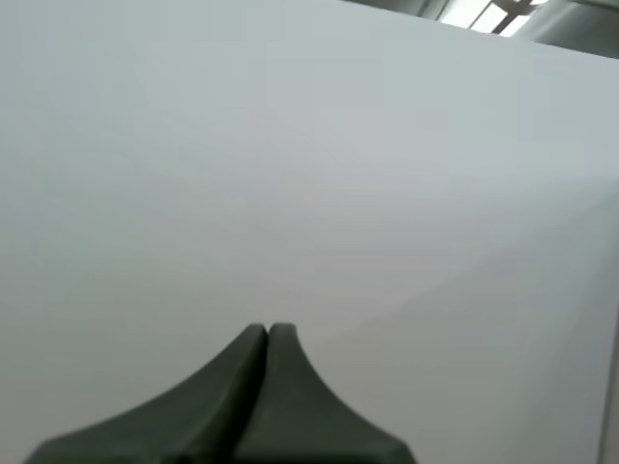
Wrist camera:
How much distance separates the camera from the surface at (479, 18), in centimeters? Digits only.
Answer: 214.3
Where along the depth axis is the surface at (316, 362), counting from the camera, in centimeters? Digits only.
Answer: 50.0
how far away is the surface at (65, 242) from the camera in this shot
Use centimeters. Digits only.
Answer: 49.8
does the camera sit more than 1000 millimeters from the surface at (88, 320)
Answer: no
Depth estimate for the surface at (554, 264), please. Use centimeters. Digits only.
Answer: 51.6
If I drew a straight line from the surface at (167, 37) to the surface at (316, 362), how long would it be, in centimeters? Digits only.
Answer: 45.4
